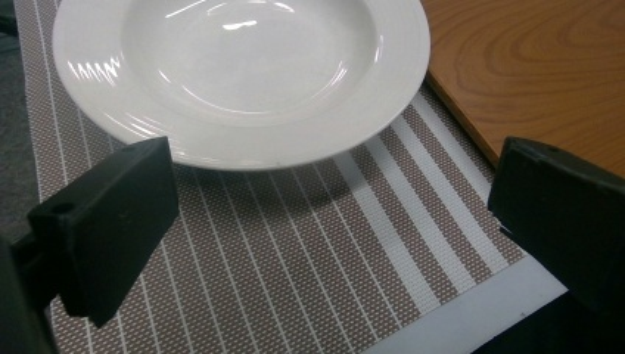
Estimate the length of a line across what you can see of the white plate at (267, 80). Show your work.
Real size ≈ 18.2 cm
Edge pixels: (64, 84), (419, 84)
Size in the image = 419 − 64 = 355 px
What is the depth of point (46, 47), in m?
0.204
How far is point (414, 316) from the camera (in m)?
0.153
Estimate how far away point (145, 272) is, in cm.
15.1
